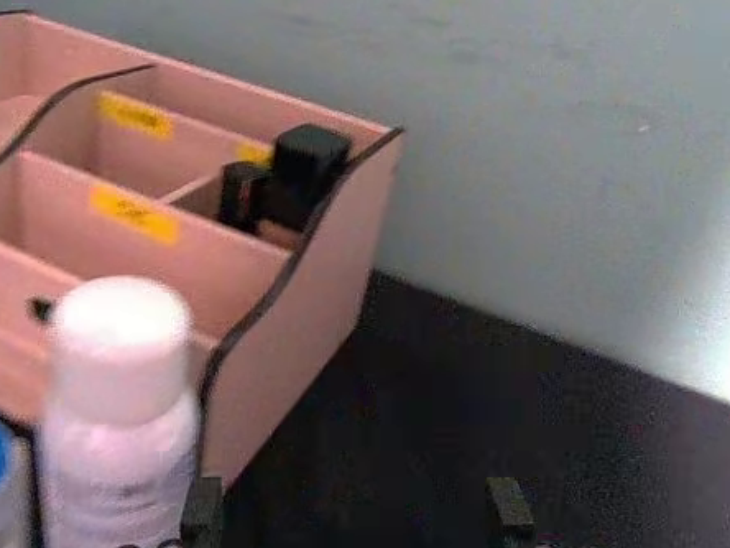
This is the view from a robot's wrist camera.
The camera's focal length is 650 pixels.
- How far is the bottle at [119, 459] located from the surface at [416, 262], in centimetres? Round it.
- 36 cm.
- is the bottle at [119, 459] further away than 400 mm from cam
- No.
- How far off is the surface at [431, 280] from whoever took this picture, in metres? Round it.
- 0.51 m.
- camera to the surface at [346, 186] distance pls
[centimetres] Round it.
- 30 cm.
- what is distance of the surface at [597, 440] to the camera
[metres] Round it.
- 0.39 m.
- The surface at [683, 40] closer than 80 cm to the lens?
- Yes.
